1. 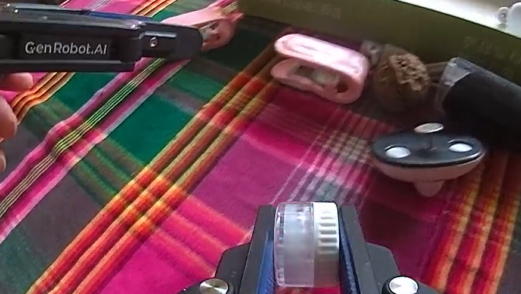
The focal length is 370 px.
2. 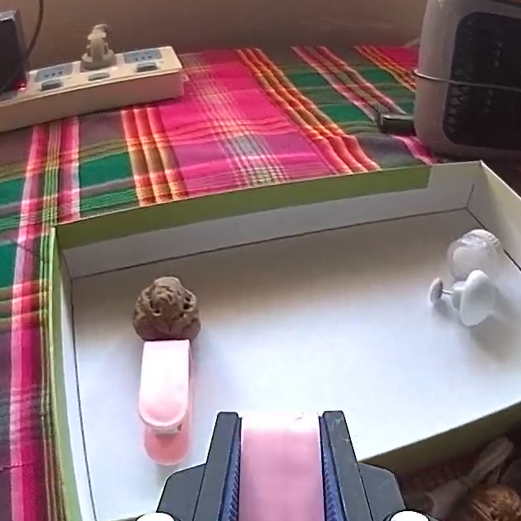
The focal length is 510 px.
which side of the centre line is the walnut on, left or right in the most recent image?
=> Left.
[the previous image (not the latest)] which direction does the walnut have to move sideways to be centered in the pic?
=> Left.
